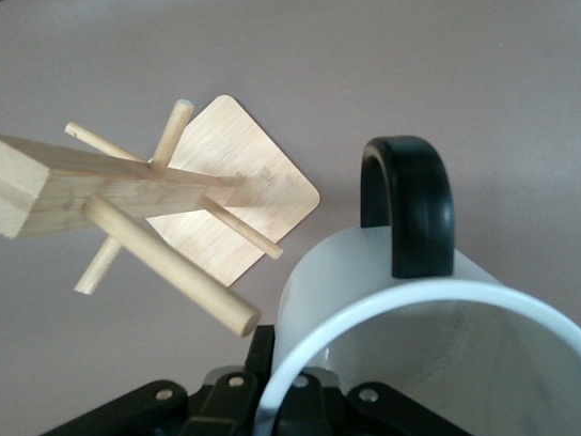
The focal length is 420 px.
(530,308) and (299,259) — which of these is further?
(299,259)

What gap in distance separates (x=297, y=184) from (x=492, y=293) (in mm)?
359

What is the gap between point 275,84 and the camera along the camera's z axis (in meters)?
0.455

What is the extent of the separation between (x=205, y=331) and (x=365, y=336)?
321mm

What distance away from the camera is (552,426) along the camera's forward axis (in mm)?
126

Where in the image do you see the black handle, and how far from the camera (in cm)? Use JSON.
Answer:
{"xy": [407, 204], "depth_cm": 10.4}

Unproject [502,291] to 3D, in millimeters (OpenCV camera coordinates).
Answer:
(52, 18, 99)

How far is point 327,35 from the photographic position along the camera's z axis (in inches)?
17.73

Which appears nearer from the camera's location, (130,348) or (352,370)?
(352,370)

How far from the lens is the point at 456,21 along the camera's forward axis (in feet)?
1.457

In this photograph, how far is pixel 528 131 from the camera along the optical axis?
447mm

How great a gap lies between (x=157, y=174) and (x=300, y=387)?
0.494 feet

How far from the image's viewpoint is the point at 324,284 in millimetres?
124

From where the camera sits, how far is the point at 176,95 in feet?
1.510

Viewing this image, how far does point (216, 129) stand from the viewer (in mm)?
450

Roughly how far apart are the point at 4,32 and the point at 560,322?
0.581 metres

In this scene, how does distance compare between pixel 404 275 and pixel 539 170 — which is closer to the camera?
pixel 404 275

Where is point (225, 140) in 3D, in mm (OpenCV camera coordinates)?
(-70, -84, 450)
